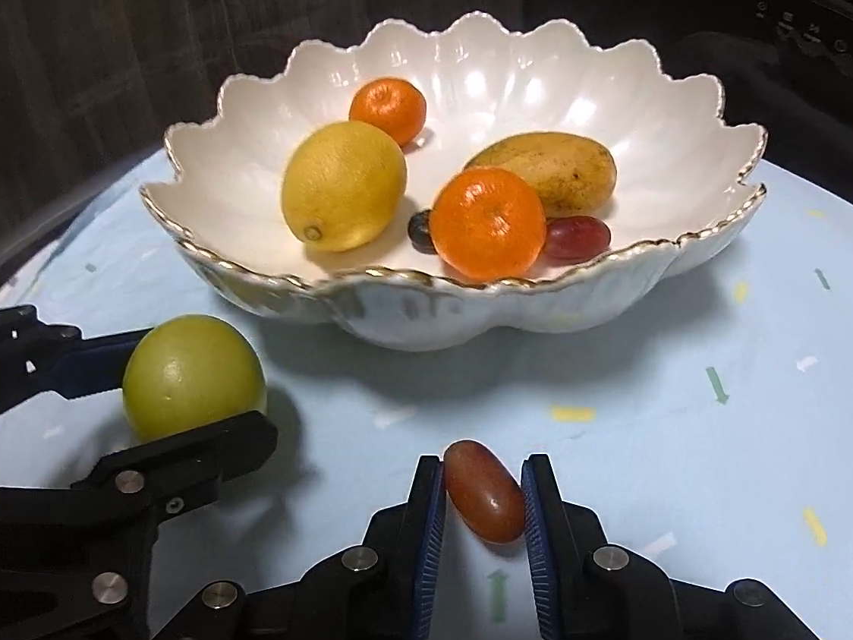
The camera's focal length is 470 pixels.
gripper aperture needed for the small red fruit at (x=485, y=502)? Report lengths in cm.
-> 1.7 centimetres
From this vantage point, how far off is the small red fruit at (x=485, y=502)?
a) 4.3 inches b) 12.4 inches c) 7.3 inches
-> a)
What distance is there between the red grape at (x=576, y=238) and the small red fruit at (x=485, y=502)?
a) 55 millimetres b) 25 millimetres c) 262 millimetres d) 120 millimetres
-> d)
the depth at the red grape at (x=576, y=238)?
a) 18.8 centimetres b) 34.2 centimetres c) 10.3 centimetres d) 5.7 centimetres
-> a)
